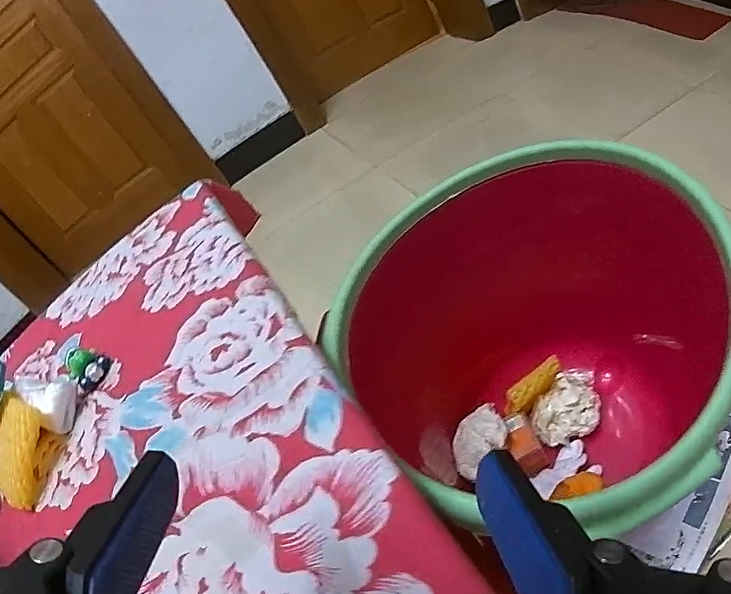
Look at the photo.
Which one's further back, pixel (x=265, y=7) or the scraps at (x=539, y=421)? pixel (x=265, y=7)
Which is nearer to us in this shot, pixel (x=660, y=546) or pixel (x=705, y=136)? pixel (x=660, y=546)
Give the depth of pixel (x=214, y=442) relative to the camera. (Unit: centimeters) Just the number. 21.8
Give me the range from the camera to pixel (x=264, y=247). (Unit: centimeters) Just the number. 136.9
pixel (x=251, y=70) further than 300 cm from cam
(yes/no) no
